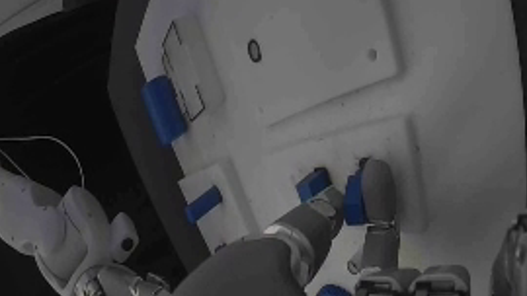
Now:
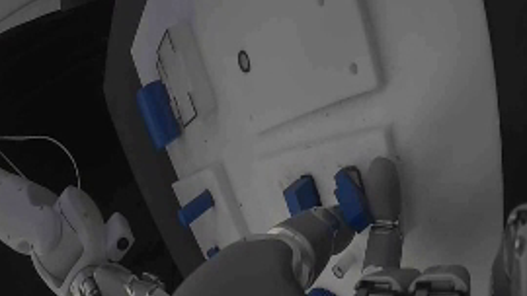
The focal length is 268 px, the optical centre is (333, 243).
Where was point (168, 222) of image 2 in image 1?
[174, 220]
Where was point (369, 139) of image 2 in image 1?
[388, 128]
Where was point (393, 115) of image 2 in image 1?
[414, 103]
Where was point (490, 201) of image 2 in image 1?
[514, 193]
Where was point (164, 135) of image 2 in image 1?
[170, 131]
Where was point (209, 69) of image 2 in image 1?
[217, 61]
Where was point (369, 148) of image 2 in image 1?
[388, 138]
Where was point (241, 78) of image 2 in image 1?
[250, 69]
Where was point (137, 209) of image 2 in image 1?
[142, 208]
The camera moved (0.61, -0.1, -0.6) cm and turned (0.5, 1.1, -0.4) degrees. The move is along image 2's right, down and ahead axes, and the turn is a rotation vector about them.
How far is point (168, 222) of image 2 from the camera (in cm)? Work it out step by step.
Same point in image 1: (174, 220)
Lens distortion: too large to triangulate
Estimated depth ≈ 51.0 cm
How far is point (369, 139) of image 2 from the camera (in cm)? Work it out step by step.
Same point in image 1: (388, 128)
Lens distortion: too large to triangulate
Estimated depth ≈ 12.5 cm
